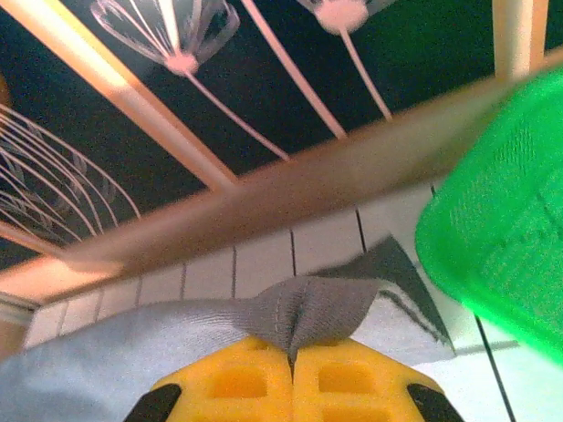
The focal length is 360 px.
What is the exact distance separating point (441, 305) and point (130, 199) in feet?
1.35

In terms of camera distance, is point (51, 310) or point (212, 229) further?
point (51, 310)

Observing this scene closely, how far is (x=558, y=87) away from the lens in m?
0.34

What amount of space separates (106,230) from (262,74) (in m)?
0.36

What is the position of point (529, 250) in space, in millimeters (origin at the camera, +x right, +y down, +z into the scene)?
(254, 40, 363)

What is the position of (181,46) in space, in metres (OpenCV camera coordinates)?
(-0.089, -0.145, 0.319)

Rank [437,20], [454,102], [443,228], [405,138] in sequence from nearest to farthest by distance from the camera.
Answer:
[437,20]
[443,228]
[454,102]
[405,138]

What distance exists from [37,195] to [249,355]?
0.52 metres

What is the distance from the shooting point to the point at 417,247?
1.047 feet

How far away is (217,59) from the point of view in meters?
0.33

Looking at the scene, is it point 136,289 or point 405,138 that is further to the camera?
point 136,289

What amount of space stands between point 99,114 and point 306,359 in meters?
0.39

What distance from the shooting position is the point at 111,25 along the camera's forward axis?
30.1 cm

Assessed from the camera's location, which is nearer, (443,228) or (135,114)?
(443,228)

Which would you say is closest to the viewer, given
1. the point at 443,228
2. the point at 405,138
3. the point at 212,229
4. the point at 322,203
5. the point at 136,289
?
the point at 443,228

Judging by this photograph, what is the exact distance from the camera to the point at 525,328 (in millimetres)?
239

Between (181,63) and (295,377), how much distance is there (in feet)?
1.08

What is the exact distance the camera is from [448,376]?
346mm

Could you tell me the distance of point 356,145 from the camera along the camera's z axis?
1.393 ft

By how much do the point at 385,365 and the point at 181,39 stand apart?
1.055 feet

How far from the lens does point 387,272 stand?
1.401 feet

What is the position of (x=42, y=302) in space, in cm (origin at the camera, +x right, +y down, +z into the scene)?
(-50.9, 19.4, 76.3)

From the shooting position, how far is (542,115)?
35.3 centimetres
